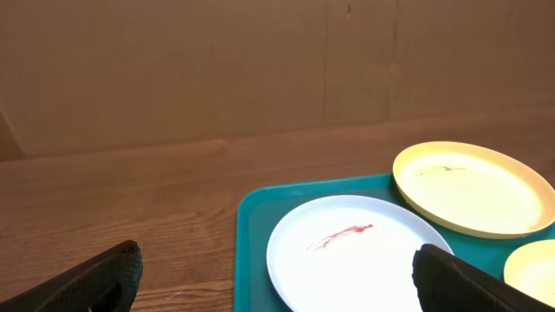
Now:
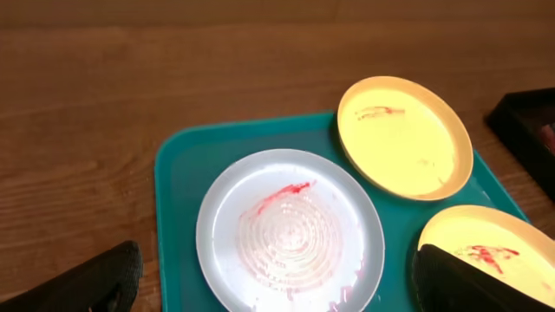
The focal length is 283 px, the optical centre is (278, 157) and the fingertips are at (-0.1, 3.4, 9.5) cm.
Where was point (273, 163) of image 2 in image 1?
[335, 207]
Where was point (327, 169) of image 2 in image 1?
[389, 211]
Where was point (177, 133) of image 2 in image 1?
[255, 190]
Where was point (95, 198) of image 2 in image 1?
[191, 234]
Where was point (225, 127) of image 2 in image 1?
[293, 185]
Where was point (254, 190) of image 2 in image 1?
[318, 228]
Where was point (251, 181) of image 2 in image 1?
[314, 221]
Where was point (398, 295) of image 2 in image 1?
out of view
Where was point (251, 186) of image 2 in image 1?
[315, 225]
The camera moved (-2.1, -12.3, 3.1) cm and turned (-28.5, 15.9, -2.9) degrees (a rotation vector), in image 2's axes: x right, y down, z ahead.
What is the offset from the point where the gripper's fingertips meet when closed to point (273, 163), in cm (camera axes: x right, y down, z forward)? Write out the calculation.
Same point in image 1: (335, 207)
Lens distortion: small
Without the rotation = (335, 207) rotated by (28.5, -15.9, 2.9) degrees = (256, 63)
Shift in y = 63 - 163 = -100 px
Pixels from centre = 63 - 157 = -94 px
Depth = (focal length * move down - pixels from centre * move ahead) / shift = (283 * (-12.3) - (-94) * 3.1) / (-100) = (-3480.9 - (-291.4)) / (-100) = -3189.5 / (-100) = 31.9 cm
Right of the camera = (x - centre x) * depth / focal length = (273 - 278) * 31.9 / 283 = -0.6 cm
Down from the camera = (y - centre y) * depth / focal length = (163 - 157) * 31.9 / 283 = 0.7 cm
From the fingertips = (right, down, depth) - fingertips = (-0.6, 0.7, 31.9) - (-0.1, 3.4, 9.5) = (-0.5, -2.7, 22.4) cm
Between the fingers? no
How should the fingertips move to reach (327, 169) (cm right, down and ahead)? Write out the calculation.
Same point in image 1: (389, 211)
Lens distortion: small
Without the rotation = (389, 211) rotated by (28.5, -15.9, 2.9) degrees = (307, 70)
Shift in y = 70 - 169 = -99 px
Pixels from centre = 70 - 157 = -87 px
Depth = (focal length * move down - pixels from centre * move ahead) / shift = (283 * (-12.3) - (-87) * 3.1) / (-99) = (-3480.9 - (-269.7)) / (-99) = -3211.2 / (-99) = 32.4 cm
Right of the camera = (x - centre x) * depth / focal length = (327 - 278) * 32.4 / 283 = 5.6 cm
Down from the camera = (y - centre y) * depth / focal length = (169 - 157) * 32.4 / 283 = 1.4 cm
From the fingertips = (right, down, depth) - fingertips = (5.6, 1.4, 32.4) - (-0.1, 3.4, 9.5) = (5.7, -2.0, 22.9) cm
Between the fingers? no
